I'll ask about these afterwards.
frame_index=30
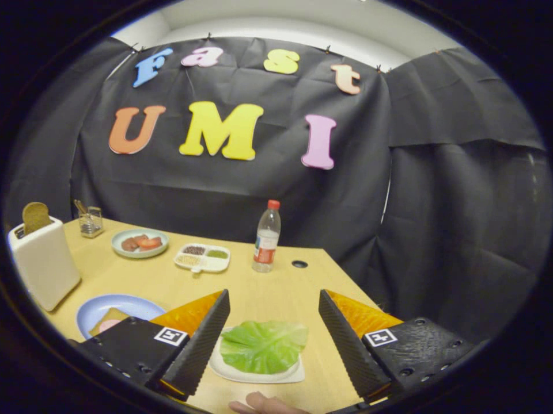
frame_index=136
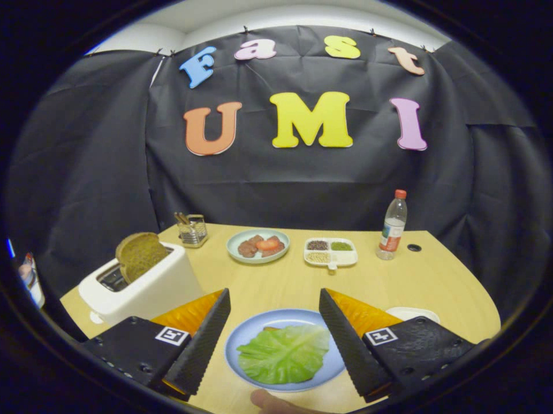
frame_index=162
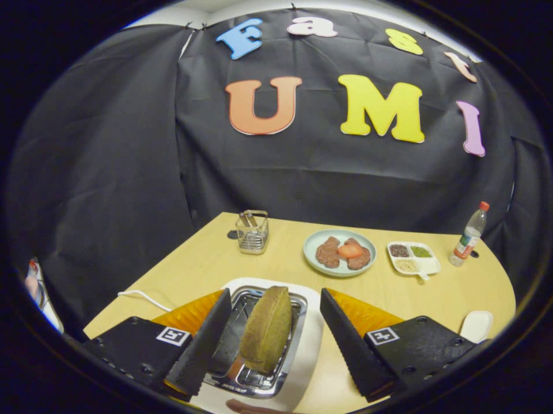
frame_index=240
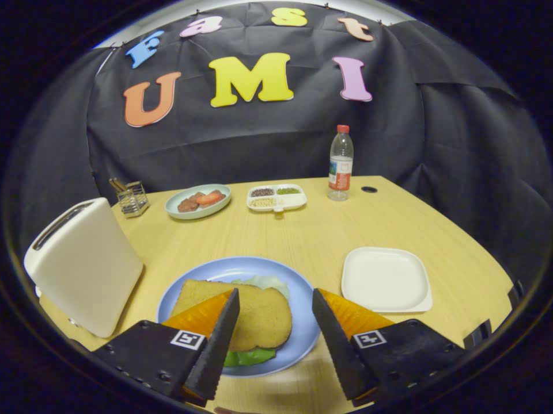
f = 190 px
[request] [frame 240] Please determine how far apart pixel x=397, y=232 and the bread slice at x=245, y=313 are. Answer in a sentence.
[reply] The distance of pixel x=397, y=232 from the bread slice at x=245, y=313 is about 13.8 inches.
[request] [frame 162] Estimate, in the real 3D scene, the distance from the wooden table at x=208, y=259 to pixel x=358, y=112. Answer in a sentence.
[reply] The actual distance between the wooden table at x=208, y=259 and pixel x=358, y=112 is close to 30.2 inches.
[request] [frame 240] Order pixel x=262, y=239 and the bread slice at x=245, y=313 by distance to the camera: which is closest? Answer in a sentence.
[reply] In the depth comparison of pixel x=262, y=239 and the bread slice at x=245, y=313, the closer one is the bread slice at x=245, y=313.
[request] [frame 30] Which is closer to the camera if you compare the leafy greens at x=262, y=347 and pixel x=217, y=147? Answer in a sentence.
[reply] Of the leafy greens at x=262, y=347 and pixel x=217, y=147, the shallower in depth is the leafy greens at x=262, y=347.
